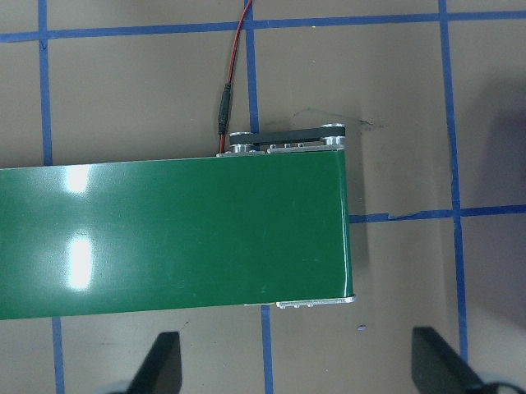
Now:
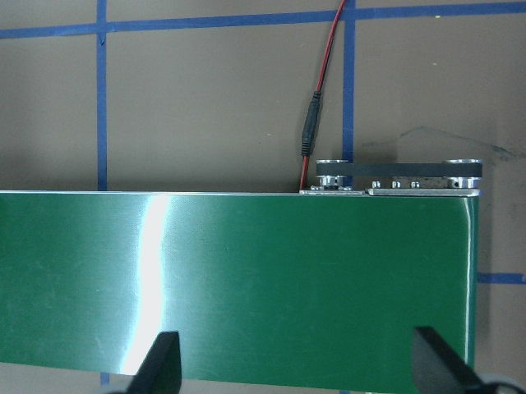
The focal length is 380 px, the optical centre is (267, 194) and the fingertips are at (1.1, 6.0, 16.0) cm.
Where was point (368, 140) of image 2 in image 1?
[269, 120]
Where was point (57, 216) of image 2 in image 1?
[7, 188]
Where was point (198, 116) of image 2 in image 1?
[132, 106]
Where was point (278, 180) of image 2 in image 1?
[201, 153]
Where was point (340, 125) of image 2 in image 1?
[247, 110]
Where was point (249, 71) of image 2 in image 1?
[173, 69]
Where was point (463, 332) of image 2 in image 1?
[343, 251]
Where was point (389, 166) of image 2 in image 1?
[282, 133]
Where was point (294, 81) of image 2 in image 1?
[209, 76]
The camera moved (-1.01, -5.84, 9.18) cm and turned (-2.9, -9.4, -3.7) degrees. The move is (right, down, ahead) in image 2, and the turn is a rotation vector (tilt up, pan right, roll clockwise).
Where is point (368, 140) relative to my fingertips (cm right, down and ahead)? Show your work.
Same point in image 1: (269, 120)
Lens distortion: small
With the camera's turn undone = (269, 120) rotated by (2.9, 9.4, 3.7) degrees = (338, 101)
Parallax in y = 101 - 140 = -39 px
Pixels from centre = 101 - 194 = -93 px
Depth = (focal length * move down - pixels from centre * move ahead) / parallax = (380 * (-5.84) - (-93) * 9.18) / (-39) = (-2219.2 - (-853.74)) / (-39) = -1365.46 / (-39) = 35.0 cm
Right of the camera = (x - centre x) * depth / focal length = (368 - 267) * 35.0 / 380 = 9.3 cm
Down from the camera = (y - centre y) * depth / focal length = (140 - 194) * 35.0 / 380 = -5.0 cm
From the fingertips = (right, down, depth) - fingertips = (9.3, -5.0, 35.0) - (1.1, 6.0, 16.0) = (8.2, -11.0, 19.0) cm
Would the fingertips close on that exact spot? no
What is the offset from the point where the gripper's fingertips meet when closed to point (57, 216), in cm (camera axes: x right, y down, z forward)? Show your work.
Same point in image 1: (7, 188)
Lens distortion: small
With the camera's turn undone = (7, 188) rotated by (2.9, 9.4, 3.7) degrees = (91, 157)
Parallax in y = 157 - 216 = -59 px
Pixels from centre = 157 - 194 = -37 px
Depth = (focal length * move down - pixels from centre * move ahead) / parallax = (380 * (-5.84) - (-37) * 9.18) / (-59) = (-2219.2 - (-339.66)) / (-59) = -1879.54 / (-59) = 31.9 cm
Right of the camera = (x - centre x) * depth / focal length = (57 - 267) * 31.9 / 380 = -17.6 cm
Down from the camera = (y - centre y) * depth / focal length = (216 - 194) * 31.9 / 380 = 1.8 cm
From the fingertips = (right, down, depth) - fingertips = (-17.6, 1.8, 31.9) - (1.1, 6.0, 16.0) = (-18.7, -4.2, 15.9) cm
Would the fingertips close on that exact spot? no
